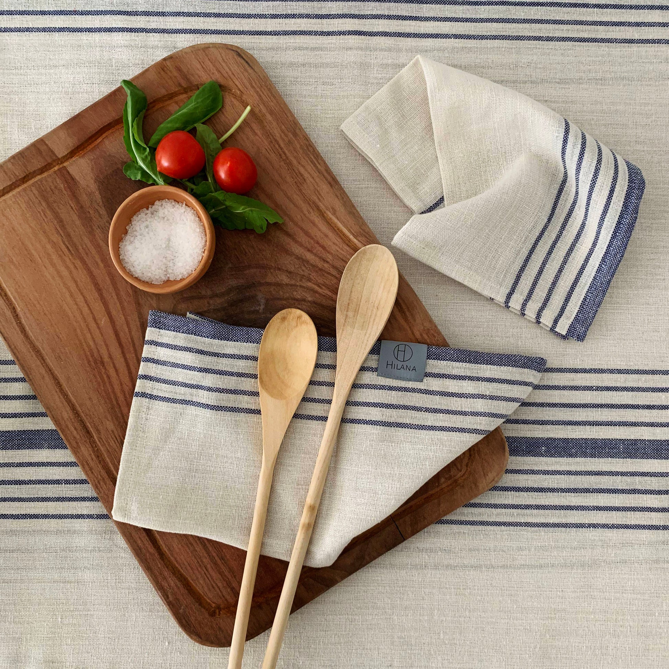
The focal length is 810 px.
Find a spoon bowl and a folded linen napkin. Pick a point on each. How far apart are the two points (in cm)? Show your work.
Spoon bowl: at (286, 355), depth ≈ 50.3 cm
Folded linen napkin: at (226, 435), depth ≈ 50.5 cm
Difference across the image ≈ 6.2 cm
Depth difference = 50.5 - 50.3 = 0.2 cm
Total distance = √(difference across the image² + depth difference²) = √(6.2² + 0.2²) = 6.2 cm
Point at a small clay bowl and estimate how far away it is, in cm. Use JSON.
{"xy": [141, 205], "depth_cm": 49.8}
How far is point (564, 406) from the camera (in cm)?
54.2
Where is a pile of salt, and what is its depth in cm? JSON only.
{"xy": [163, 242], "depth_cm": 49.6}
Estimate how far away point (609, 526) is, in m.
0.54
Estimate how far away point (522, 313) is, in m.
0.53
